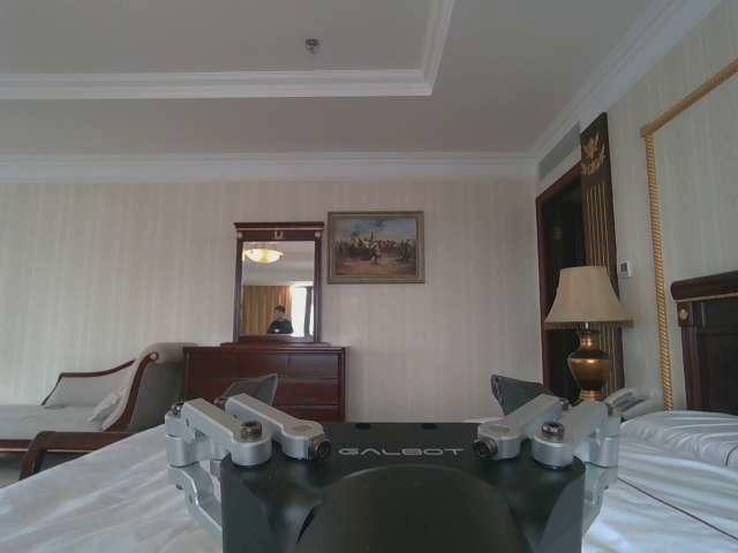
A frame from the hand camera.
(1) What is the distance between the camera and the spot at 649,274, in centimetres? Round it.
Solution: 221 cm
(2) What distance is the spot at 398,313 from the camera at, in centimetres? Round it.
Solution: 368 cm
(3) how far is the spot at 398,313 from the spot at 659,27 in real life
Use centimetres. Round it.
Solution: 242 cm
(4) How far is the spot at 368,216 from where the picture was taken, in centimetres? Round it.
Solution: 379 cm
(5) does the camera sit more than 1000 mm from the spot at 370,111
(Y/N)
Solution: Y
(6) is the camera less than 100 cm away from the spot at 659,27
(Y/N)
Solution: N
